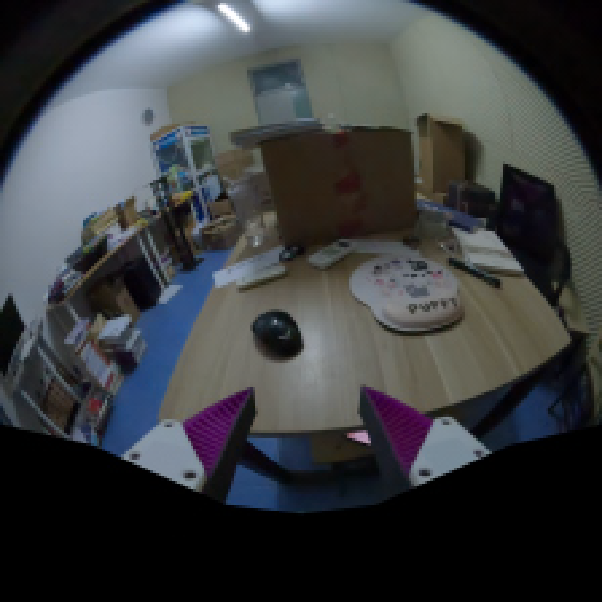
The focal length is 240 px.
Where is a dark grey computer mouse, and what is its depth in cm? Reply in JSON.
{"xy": [278, 331], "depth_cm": 35.6}
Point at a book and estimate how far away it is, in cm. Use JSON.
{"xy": [485, 251], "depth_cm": 45.8}
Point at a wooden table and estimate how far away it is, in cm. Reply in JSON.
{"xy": [323, 377], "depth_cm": 31.0}
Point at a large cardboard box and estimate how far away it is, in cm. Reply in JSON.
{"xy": [337, 181], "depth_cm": 54.9}
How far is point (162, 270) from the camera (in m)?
2.22
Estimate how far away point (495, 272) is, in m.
0.41
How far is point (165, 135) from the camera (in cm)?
233.5
